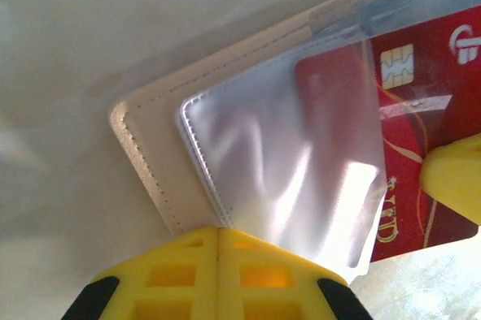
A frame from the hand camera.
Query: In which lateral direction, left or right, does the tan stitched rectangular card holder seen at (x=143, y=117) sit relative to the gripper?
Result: Left
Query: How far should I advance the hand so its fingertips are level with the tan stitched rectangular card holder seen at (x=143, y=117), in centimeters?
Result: Approx. 0.6 centimeters
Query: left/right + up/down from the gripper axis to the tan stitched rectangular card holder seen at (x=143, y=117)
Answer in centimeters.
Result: Left by 1.9 centimeters, up by 3.8 centimeters
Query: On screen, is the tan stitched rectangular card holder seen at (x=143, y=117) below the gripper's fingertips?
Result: No
